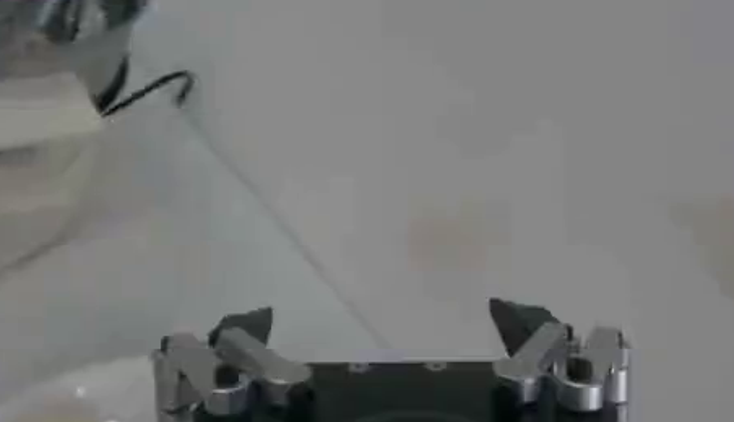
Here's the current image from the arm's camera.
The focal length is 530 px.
What distance is pixel x=120, y=174 from the camera at? (in cm) Just the number. 55.0
Along the viewing direction, how far away is pixel x=82, y=370? (in cm) Just the number. 39.4
Is it the case that pixel x=59, y=36 is closer to the camera than pixel x=226, y=166? Yes
How much is the distance from pixel x=59, y=36 to pixel x=226, y=166? (in cm) Just the number. 24.9
